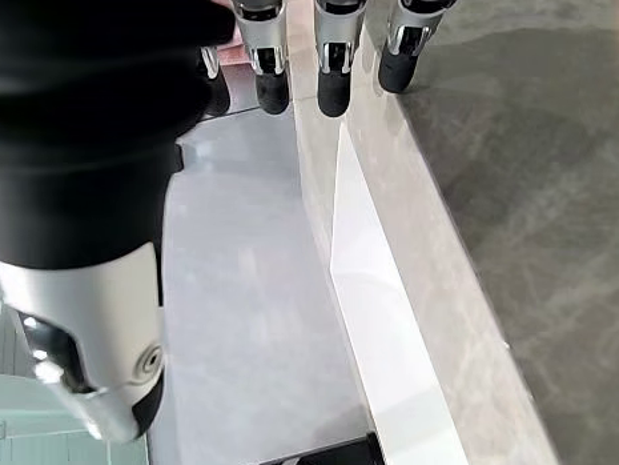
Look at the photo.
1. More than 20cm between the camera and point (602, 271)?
no
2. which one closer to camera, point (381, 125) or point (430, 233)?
point (430, 233)
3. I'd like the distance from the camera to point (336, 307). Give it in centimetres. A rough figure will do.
65cm
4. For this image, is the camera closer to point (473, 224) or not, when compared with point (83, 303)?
no
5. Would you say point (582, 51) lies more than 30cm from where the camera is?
no
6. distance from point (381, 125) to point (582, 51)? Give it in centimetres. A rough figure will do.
7cm
